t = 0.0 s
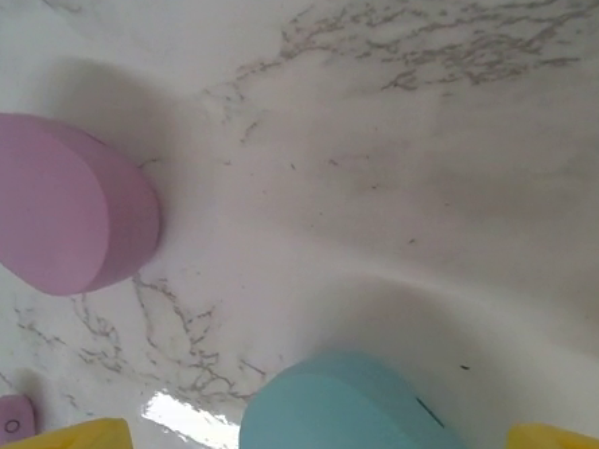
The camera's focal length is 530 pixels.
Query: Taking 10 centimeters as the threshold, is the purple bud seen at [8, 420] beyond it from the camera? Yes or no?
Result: Yes.
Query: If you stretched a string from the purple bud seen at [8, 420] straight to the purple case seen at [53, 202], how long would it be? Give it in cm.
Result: 8.5 centimeters.
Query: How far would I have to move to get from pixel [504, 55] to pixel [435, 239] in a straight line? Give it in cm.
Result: 4.2 centimeters.
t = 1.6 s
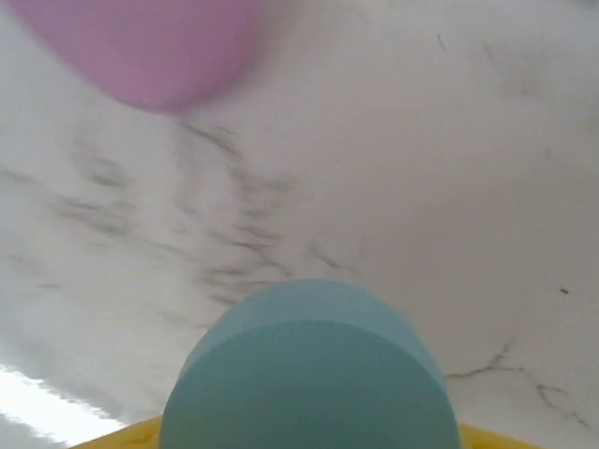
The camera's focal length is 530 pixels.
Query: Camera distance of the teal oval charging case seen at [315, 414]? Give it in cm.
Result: 6.5 centimeters.
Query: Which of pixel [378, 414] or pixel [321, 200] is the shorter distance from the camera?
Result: Pixel [378, 414].
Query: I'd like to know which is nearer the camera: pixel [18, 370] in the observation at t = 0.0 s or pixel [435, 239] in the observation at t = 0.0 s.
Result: Pixel [435, 239] in the observation at t = 0.0 s.
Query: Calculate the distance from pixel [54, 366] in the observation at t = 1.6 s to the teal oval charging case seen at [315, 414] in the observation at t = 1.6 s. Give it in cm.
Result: 8.8 centimeters.
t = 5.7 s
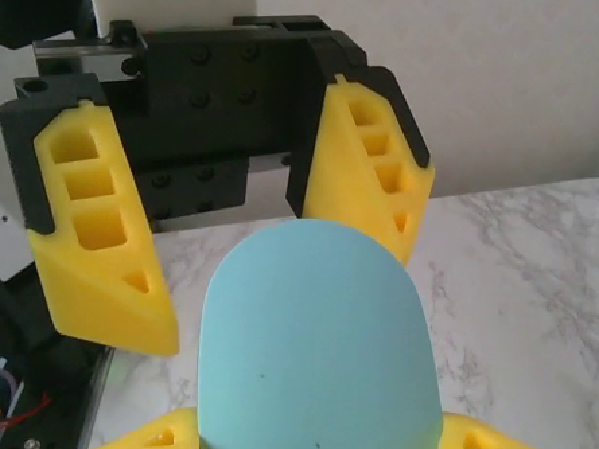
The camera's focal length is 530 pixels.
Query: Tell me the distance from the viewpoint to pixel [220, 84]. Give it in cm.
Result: 17.8 centimeters.
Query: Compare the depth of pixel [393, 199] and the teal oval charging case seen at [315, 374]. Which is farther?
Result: Pixel [393, 199].
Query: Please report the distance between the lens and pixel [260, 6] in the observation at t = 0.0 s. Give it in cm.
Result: 13.5 centimeters.
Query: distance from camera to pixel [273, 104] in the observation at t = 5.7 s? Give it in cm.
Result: 18.9 centimeters.
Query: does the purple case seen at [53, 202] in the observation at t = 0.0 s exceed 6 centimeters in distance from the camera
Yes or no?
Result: Yes.
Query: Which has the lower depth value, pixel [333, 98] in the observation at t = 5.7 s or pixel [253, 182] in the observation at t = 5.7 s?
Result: Pixel [333, 98] in the observation at t = 5.7 s.
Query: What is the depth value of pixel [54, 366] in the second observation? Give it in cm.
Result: 12.8 centimeters.
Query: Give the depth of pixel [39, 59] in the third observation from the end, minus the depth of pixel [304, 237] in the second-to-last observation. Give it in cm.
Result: 4.5 centimeters.
